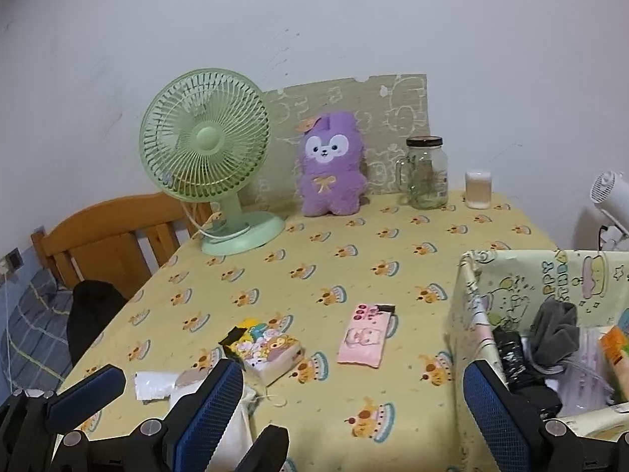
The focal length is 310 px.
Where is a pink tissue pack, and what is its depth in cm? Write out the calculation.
Pixel: (364, 340)
Edges: (346, 329), (385, 339)
Size in pixels = √((385 − 346)² + (339 − 329)²) = 40 px
Real size ≈ 3.9 cm
Distance from the camera = focal length × real size / size in pixels = 310 × 3.9 / 40 = 30.2 cm
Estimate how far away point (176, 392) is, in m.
0.237
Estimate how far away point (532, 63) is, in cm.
49.3
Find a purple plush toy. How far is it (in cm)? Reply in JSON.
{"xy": [330, 153], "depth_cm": 57.2}
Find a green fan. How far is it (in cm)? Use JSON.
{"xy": [205, 128], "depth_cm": 37.2}
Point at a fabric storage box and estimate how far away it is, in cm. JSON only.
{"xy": [503, 288], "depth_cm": 23.1}
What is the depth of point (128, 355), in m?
0.312
